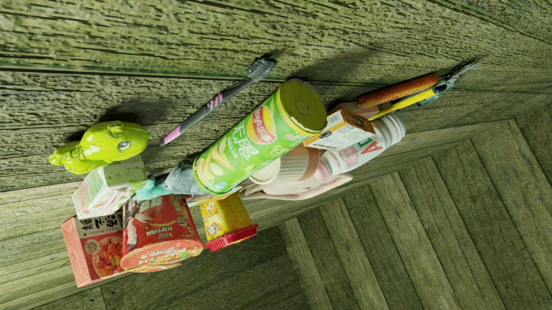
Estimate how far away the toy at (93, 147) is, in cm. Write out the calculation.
Endpoints: (50, 163), (146, 129)
True size ≈ 10.3 cm
Apparent size = √((146 - 50)² + (163 - 129)²) = 102 px
Focal length ≈ 400 px
Distance from the camera = focal length · true size / apparent size = 400 · 10.3 / 102 = 40.4 cm
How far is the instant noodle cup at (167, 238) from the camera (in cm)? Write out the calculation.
Endpoints: (122, 244), (203, 244)
True size ≈ 14.1 cm
Apparent size = 203 - 122 = 81 px
Distance from the camera = focal length · true size / apparent size = 400 · 14.1 / 81 = 69.6 cm
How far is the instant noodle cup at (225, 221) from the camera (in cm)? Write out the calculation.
Endpoints: (204, 244), (258, 225)
True size ≈ 14.0 cm
Apparent size = √((258 - 204)² + (244 - 225)²) = 57 px
Distance from the camera = focal length · true size / apparent size = 400 · 14.0 / 57 = 98.2 cm
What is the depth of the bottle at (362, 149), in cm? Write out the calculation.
Endpoints: (313, 176), (402, 121)
True size ≈ 20.2 cm
Apparent size = √((402 - 313)² + (176 - 121)²) = 105 px
Distance from the camera = focal length · true size / apparent size = 400 · 20.2 / 105 = 77.0 cm
